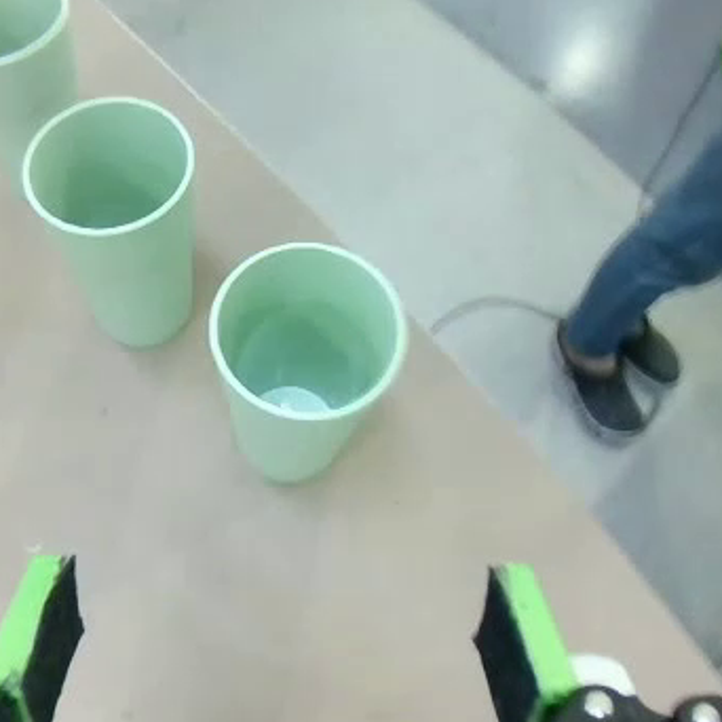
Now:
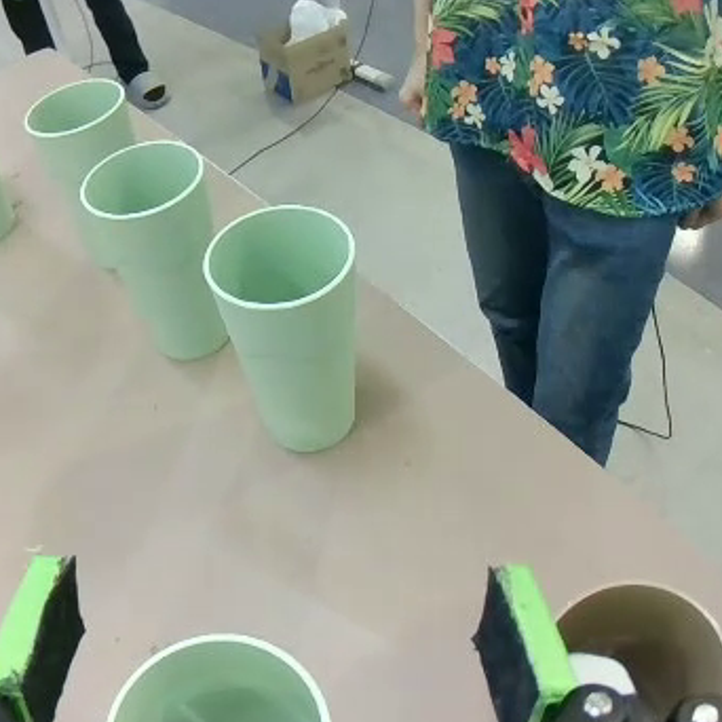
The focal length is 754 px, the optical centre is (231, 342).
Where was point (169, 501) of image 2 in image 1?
[135, 529]
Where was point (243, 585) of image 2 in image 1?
[227, 633]
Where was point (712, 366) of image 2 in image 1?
hidden
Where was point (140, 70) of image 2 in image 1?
out of view
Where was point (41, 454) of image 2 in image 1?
out of view
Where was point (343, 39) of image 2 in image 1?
out of view
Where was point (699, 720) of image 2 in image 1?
on the gripper
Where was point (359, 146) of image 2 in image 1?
out of view
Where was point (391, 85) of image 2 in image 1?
out of view
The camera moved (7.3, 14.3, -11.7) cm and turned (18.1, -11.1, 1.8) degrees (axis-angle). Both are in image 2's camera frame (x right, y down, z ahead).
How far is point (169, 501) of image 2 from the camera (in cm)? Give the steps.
In image 1: (135, 529)
Lens distortion: small
With the camera's turn undone = (135, 529) rotated by (-18.1, 11.1, -1.8) degrees = (291, 813)
Shift in y = 813 - 501 = 312 px
Pixels from centre = 813 - 342 = 471 px
Depth = (focal length * move down - pixels from centre * move ahead) / shift = (754 * 14.3 - 471 * (-11.7)) / 312 = (10782.2 - (-5510.7)) / 312 = 16292.9 / 312 = 52.2 cm
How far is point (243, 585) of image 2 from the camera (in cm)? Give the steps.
In image 1: (227, 633)
Lens distortion: too large to triangulate
Estimated depth: about 46.5 cm
